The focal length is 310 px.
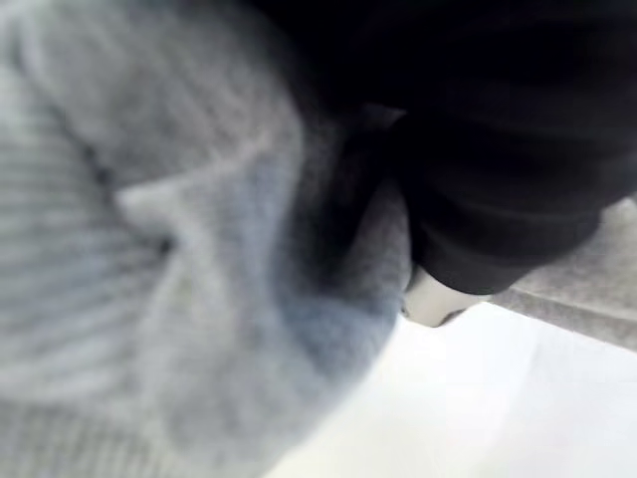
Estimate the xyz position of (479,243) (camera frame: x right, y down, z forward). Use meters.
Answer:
(0.035, -0.003, 0.072)

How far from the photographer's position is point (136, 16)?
0.051 metres

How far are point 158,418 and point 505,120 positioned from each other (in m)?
0.078

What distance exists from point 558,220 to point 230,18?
78 millimetres

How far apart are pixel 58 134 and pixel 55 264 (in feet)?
0.064

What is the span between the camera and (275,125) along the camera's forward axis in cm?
6.5

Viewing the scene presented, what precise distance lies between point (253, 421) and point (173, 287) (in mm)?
30

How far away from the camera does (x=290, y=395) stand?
0.208ft

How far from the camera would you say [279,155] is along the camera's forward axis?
65 mm

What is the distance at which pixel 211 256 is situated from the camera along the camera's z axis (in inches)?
2.26

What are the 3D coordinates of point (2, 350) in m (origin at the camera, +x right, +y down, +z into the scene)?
(-0.042, 0.012, 0.041)

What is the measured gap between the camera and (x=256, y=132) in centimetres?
6.3

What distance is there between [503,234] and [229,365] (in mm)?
65

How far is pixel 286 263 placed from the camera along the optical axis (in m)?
0.067

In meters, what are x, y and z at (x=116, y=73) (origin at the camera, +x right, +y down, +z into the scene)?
(-0.034, -0.030, 0.050)

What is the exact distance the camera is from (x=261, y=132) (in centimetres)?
6.3

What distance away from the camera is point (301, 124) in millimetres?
68

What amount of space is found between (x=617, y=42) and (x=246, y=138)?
0.059 metres
